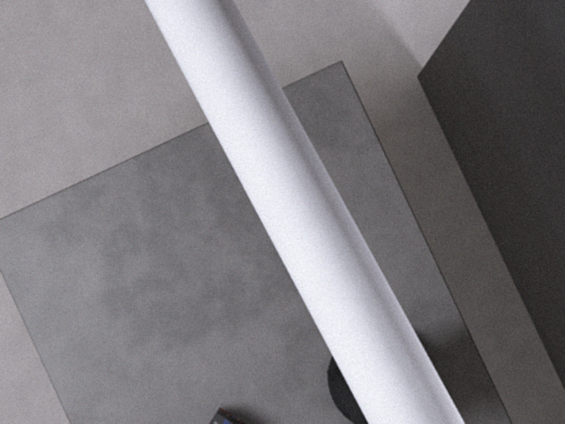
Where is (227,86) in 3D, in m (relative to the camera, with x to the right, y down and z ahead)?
(-0.052, -0.118, 1.325)

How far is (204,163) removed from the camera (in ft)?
6.037

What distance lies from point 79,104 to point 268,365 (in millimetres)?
1047

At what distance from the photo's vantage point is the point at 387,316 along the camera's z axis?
127.2cm

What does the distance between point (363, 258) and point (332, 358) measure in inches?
20.78

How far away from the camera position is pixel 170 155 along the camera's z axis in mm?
1840

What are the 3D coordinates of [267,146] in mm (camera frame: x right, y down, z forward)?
(-14, -61, 1309)

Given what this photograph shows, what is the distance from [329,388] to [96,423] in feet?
1.005

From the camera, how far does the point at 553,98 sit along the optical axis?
1.725 metres

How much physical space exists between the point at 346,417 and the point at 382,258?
8.29 inches

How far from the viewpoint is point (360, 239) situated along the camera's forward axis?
1304 millimetres

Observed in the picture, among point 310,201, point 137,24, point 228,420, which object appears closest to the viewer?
point 310,201

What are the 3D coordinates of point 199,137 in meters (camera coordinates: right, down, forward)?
(-0.109, -0.097, 1.841)

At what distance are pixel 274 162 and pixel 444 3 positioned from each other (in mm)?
1500

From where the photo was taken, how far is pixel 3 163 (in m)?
2.716

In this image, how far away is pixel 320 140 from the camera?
184.1 cm

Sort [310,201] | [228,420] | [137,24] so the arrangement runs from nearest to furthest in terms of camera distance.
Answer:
[310,201]
[228,420]
[137,24]

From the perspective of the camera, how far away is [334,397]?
1794 mm

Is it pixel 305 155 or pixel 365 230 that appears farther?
pixel 365 230

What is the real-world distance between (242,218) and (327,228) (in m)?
0.556

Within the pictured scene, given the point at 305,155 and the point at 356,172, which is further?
the point at 356,172

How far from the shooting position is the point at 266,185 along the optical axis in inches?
51.44
